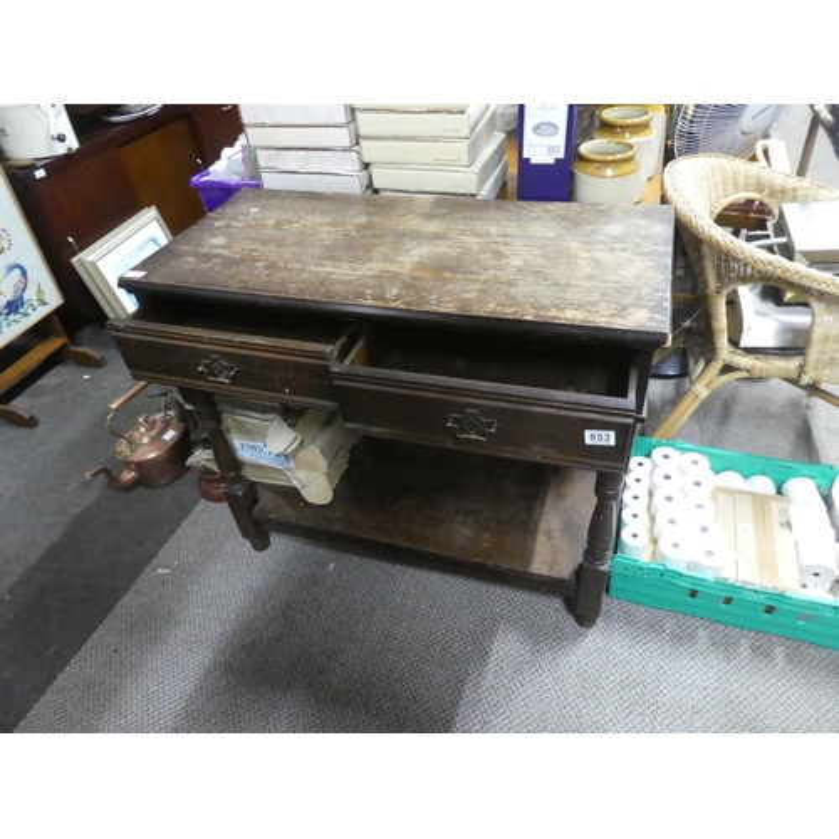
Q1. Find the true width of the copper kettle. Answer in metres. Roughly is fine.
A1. 0.3 m

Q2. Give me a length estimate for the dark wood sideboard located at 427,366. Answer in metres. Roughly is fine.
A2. 1.0 m

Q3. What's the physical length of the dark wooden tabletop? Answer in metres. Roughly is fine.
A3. 1.0 m

